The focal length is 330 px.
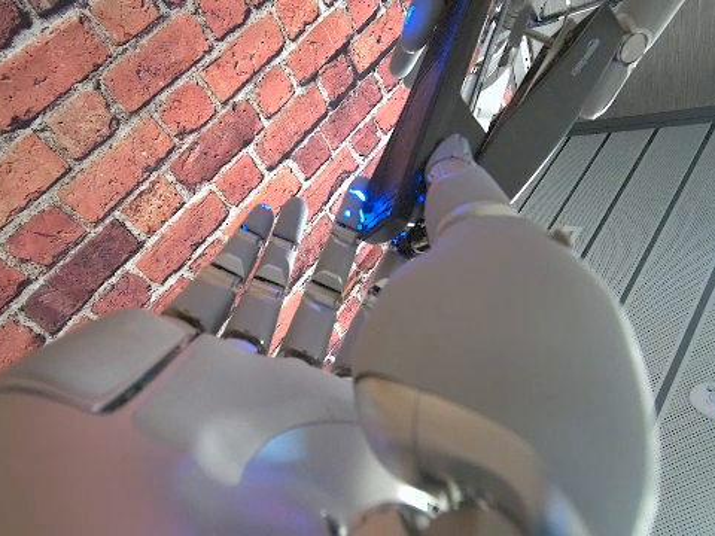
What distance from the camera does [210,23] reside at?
1.790ft

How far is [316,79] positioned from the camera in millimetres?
686

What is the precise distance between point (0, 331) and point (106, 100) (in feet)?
1.14

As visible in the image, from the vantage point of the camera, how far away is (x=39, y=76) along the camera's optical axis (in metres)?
0.42

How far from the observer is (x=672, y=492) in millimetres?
969

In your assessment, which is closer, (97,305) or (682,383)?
(97,305)

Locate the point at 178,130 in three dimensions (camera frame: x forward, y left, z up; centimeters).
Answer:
(53.8, 30.4, 21.4)

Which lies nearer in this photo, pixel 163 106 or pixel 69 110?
pixel 69 110

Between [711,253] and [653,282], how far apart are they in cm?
18.9

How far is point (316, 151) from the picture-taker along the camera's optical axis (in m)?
0.71

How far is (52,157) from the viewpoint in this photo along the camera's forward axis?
44.0 cm

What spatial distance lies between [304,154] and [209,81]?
213 mm

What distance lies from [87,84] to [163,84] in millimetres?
103

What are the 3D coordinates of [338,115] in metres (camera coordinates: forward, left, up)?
(0.735, 0.045, 0.308)

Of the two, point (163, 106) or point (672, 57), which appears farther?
point (672, 57)

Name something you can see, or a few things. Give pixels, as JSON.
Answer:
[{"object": "stapler", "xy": [438, 106]}]

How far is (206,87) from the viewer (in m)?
0.56

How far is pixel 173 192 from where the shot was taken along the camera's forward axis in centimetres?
54.8
